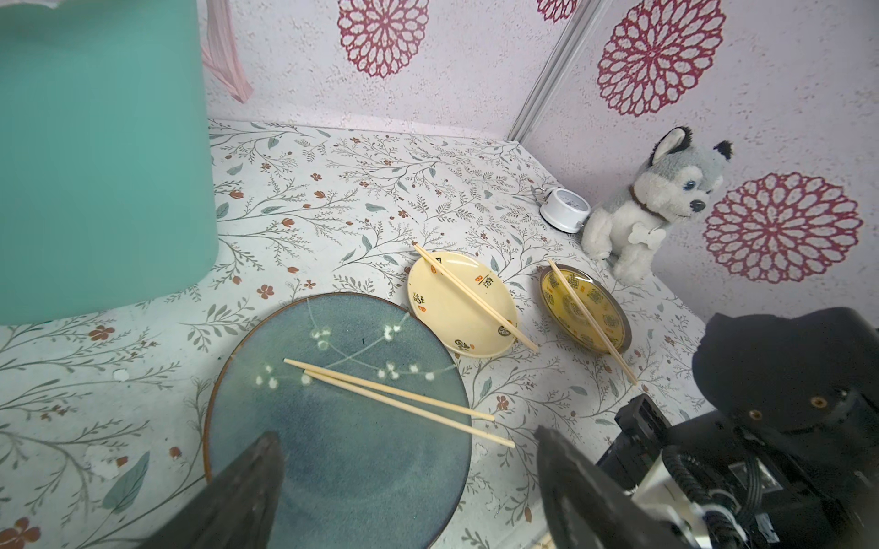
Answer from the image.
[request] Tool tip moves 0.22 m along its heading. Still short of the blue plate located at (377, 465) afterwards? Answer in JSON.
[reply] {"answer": false}
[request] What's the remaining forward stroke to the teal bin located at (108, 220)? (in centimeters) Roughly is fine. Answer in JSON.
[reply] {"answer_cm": 14}
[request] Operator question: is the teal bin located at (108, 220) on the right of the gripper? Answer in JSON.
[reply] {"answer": false}
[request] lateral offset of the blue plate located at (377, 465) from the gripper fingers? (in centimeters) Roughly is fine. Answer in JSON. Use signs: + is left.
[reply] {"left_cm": 3}
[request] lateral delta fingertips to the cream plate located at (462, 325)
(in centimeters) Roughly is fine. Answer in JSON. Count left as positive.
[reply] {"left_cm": -5}
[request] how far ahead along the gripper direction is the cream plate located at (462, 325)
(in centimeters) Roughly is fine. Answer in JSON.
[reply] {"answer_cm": 24}
